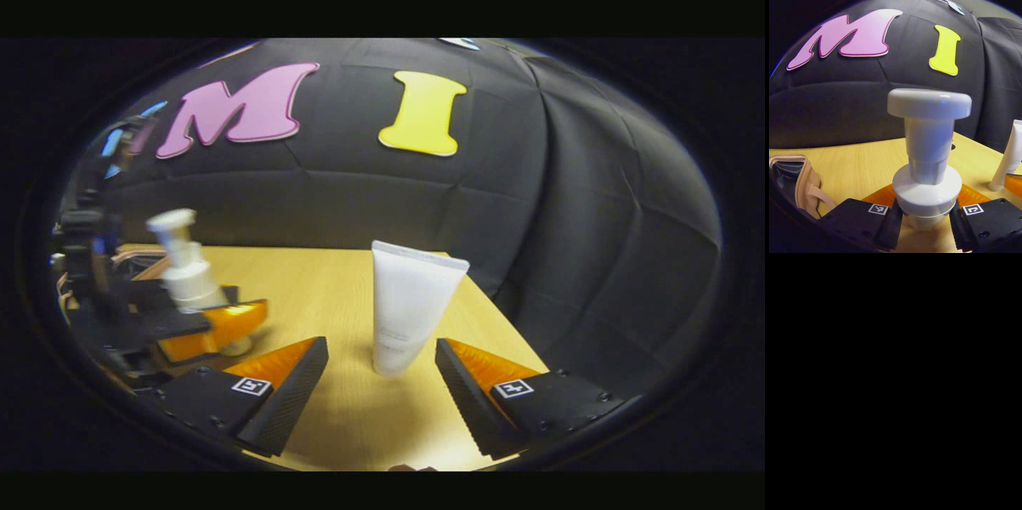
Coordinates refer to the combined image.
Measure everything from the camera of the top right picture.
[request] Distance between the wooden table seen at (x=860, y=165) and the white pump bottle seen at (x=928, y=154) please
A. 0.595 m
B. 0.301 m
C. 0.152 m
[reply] B.
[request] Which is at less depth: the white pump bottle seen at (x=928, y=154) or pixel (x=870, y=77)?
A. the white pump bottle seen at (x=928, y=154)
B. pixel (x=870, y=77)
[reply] A.
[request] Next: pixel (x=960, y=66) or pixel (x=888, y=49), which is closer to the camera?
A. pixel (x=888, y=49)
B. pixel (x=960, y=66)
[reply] A.
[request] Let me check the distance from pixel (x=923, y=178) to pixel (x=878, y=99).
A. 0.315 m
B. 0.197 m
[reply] A.
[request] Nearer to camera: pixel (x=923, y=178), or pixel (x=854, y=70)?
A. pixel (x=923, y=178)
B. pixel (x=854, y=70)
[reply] A.
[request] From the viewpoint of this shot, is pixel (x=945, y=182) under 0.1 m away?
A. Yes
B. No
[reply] A.
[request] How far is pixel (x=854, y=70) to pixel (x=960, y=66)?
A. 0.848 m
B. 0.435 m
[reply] B.
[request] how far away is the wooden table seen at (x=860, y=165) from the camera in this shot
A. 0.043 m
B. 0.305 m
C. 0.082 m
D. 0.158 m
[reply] B.
